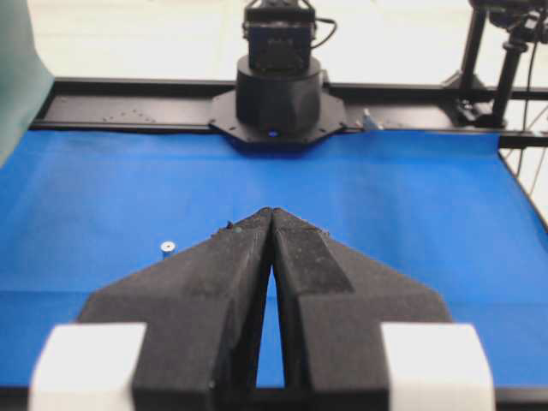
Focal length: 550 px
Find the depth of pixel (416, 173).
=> Around 0.696 m
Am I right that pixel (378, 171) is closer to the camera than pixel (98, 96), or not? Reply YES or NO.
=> YES
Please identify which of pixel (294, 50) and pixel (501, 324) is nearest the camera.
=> Pixel (501, 324)
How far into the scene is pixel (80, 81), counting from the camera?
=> Around 0.859 m
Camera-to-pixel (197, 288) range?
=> Around 0.069 m
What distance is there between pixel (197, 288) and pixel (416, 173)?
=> Around 0.661 m
